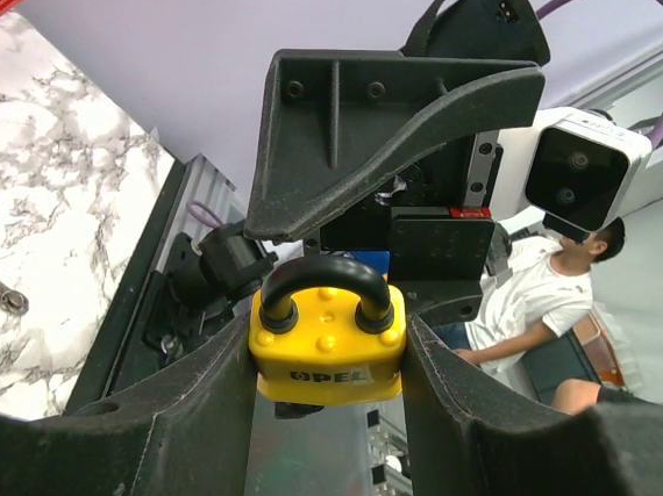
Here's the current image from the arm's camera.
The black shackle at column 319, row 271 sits 4 in from the camera.
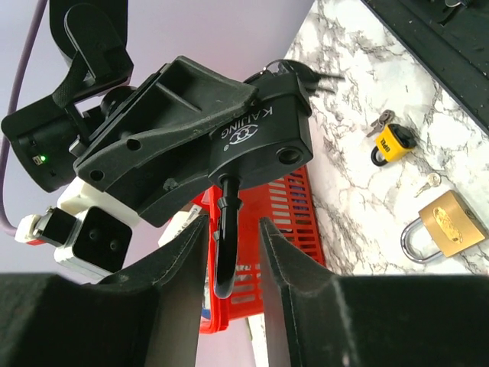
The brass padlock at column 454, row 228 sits 14 in from the camera.
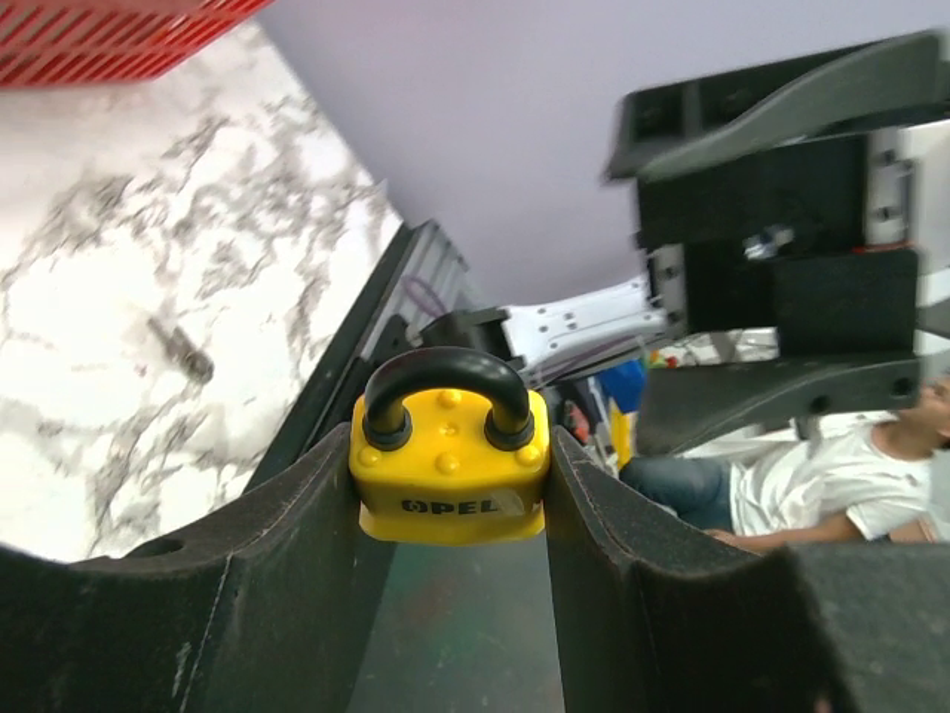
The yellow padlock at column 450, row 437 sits 5 in from the camera.
